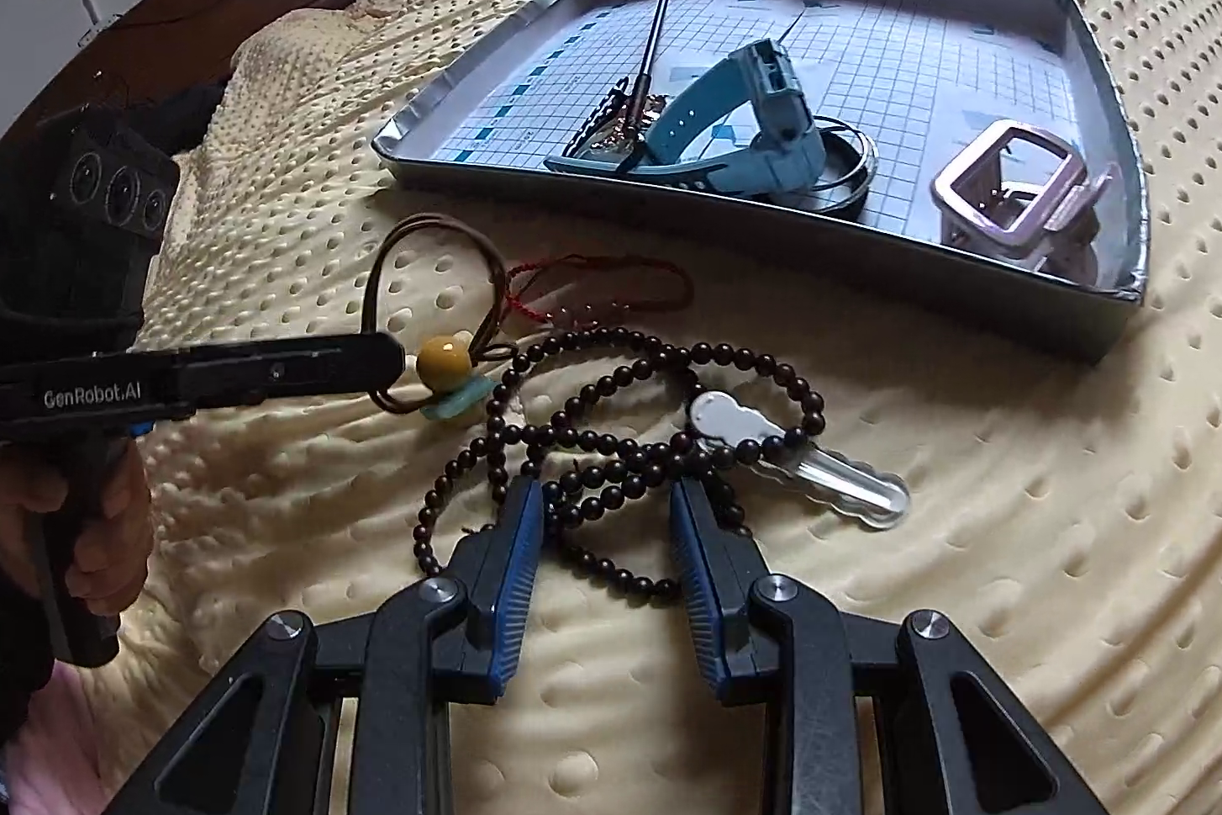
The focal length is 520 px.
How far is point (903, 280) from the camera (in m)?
0.121
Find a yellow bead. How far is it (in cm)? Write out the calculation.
Location: (443, 357)
Opposite edges: (437, 336), (450, 392)
Apparent size = sqrt((450 - 437)^2 + (392 - 336)^2) = 57 px
Actual size: about 1.8 cm
Depth = focal length * actual size / apparent size = 520 * 1.8 / 57 = 16.4 cm
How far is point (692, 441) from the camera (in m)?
0.121
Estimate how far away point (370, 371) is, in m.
0.144
